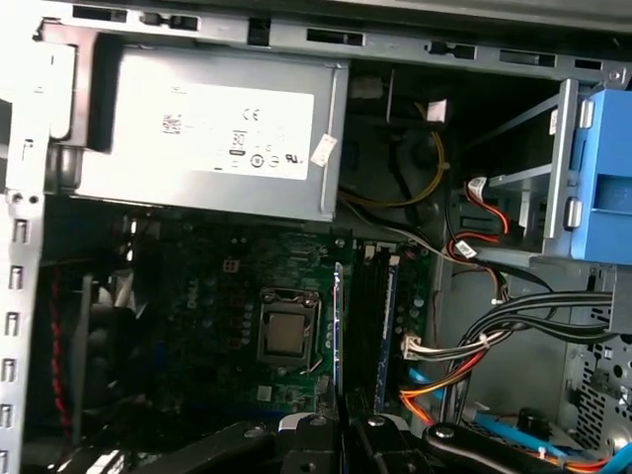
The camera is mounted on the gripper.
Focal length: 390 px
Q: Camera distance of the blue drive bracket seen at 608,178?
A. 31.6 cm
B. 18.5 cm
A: B
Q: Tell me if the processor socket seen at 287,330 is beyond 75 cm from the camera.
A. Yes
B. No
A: B
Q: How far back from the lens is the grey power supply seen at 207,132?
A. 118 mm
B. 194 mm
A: B
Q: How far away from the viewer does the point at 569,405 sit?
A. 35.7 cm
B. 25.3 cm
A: A
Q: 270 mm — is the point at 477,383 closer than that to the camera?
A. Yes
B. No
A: B
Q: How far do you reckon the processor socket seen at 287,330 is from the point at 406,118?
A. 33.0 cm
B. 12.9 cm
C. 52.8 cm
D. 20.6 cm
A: D
